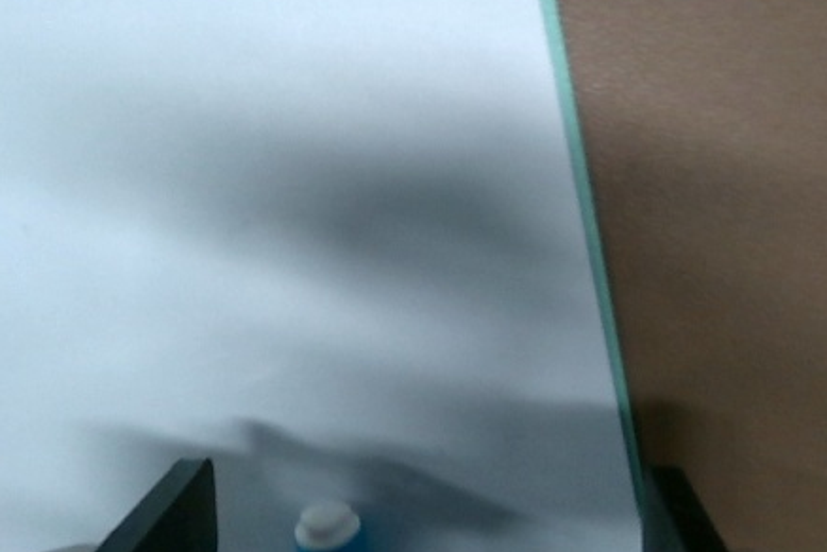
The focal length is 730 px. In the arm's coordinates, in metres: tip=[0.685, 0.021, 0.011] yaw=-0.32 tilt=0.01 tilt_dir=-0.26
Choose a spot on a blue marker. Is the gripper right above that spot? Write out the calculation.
Blue marker: at (331, 543)
Going straight down, the gripper lands at: (438, 457)
Error right in the image ~ -0.025 m
Error up in the image ~ -0.017 m
Image right, in the arm's axes = (cos(yaw), sin(yaw)) = (cos(-0.32), sin(-0.32)) = (0.949, -0.315)
Image up, in the arm's axes = (-sin(yaw), cos(yaw)) = (0.315, 0.949)
Move = error right * image right + error up * image up = -0.025 * (0.949, -0.315) + (-0.017) * (0.315, 0.949) = (-0.029, -0.008) m
Target = tip + move = (0.685, 0.021) + (-0.029, -0.008) = (0.656, 0.013) m
Length of the move = sqrt((-0.029)**2 + (-0.008)**2) = 0.030 m
Lined up (within 0.02 m)? 0.030 >= 0.02, so no
